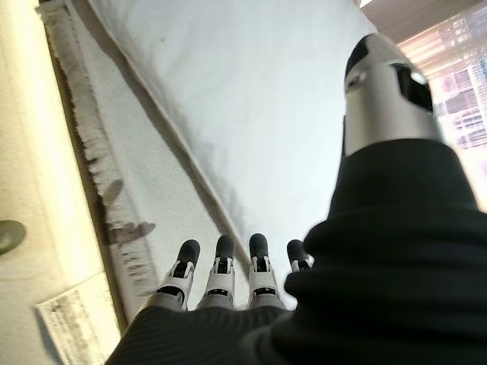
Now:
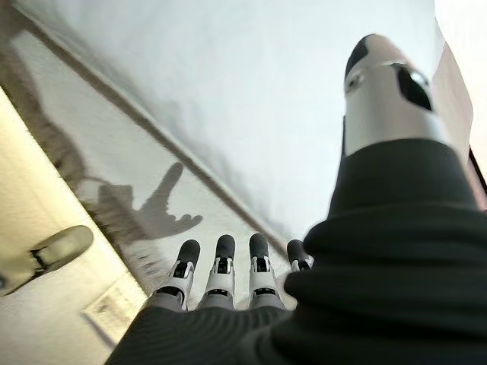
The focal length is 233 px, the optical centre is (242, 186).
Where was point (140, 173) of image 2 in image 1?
[157, 190]
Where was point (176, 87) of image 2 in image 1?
[214, 138]
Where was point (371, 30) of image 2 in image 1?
hidden
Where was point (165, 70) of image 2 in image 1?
[210, 125]
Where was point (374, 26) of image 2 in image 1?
hidden
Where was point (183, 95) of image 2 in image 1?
[216, 145]
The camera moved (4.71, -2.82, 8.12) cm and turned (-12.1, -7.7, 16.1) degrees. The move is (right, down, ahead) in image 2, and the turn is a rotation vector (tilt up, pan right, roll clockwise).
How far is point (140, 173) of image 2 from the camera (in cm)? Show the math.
Same point in image 1: (157, 190)
Lens distortion: small
With the camera's turn undone = (157, 190) rotated by (12.1, 7.7, -16.1) degrees = (188, 160)
Shift in x = 188 − 140 = 48 px
Pixels from centre = 188 − 242 = -54 px
Depth = (focal length × move right − pixels from centre × move ahead) / shift = (233 × 4.71 − (-54) × 8.12) / 48 = (1097.43 − (-438.48)) / 48 = 1535.91 / 48 = 32.0 cm
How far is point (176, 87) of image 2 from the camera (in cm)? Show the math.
Same point in image 1: (214, 138)
Lens distortion: small
With the camera's turn undone = (214, 138) rotated by (12.1, 7.7, -16.1) degrees = (224, 91)
Shift in x = 224 − 176 = 48 px
Pixels from centre = 224 − 242 = -18 px
Depth = (focal length × move right − pixels from centre × move ahead) / shift = (233 × 4.71 − (-18) × 8.12) / 48 = (1097.43 − (-146.16)) / 48 = 1243.59 / 48 = 25.9 cm
